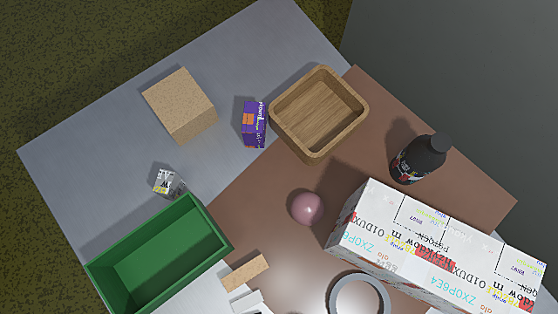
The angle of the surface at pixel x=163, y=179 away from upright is 90 deg.
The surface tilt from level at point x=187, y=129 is 90 deg.
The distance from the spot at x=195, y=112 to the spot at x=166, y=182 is 127 mm.
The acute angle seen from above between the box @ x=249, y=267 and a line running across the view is 31 deg.
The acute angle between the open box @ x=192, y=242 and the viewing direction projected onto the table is 52 deg.
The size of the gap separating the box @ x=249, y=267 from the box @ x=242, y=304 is 15 mm.
